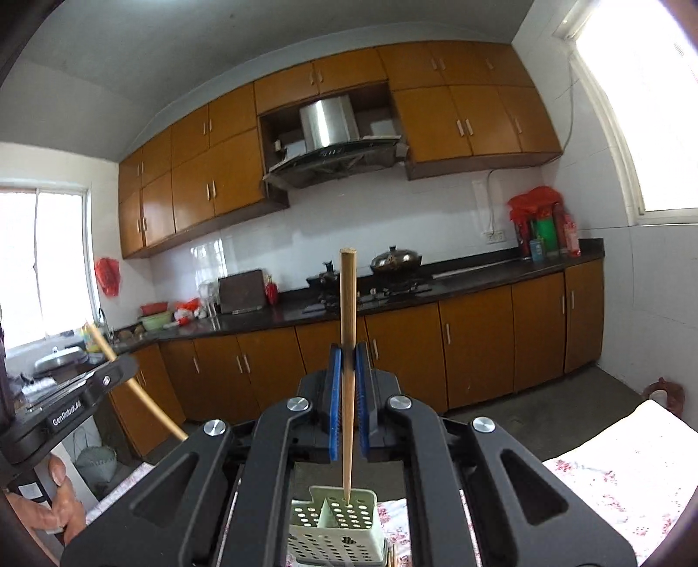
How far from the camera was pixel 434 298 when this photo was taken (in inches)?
51.23

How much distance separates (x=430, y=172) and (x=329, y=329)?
1.231m

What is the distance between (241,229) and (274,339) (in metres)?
1.063

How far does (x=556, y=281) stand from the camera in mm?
1178

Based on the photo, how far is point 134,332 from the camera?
5.960 ft

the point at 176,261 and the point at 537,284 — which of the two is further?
the point at 176,261

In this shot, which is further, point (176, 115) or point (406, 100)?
point (176, 115)

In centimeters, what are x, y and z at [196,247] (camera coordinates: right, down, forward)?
(-135.9, -32.5, 212.4)

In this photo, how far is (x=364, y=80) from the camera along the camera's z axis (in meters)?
1.398

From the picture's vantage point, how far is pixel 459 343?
1.308m

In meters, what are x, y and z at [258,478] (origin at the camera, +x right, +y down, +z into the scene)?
(-0.021, 0.045, 0.048)

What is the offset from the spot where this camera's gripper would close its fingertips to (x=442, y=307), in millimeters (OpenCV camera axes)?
(473, 84, 1171)

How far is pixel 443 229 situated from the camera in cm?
180.5

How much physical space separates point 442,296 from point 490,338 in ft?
1.204

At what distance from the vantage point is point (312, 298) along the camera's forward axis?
1.856m

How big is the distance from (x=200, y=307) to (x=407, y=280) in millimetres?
1706

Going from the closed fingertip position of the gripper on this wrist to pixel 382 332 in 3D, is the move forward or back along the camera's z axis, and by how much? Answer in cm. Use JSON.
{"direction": "forward", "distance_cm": 122.8}

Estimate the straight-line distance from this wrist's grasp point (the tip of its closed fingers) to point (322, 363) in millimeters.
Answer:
1359

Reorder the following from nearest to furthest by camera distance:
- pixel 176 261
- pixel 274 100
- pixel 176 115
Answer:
pixel 274 100 < pixel 176 115 < pixel 176 261

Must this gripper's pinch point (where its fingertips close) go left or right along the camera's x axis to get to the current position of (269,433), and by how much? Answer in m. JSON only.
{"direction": "left", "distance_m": 0.023}

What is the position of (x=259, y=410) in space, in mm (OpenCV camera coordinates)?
(-568, 815, 1524)

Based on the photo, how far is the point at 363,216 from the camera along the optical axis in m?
1.879

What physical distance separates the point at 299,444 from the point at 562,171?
2173 mm

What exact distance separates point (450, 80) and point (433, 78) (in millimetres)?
120

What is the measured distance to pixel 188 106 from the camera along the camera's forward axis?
1615mm

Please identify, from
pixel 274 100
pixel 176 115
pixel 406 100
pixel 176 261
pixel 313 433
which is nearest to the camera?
pixel 313 433

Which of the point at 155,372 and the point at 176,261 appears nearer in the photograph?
the point at 155,372
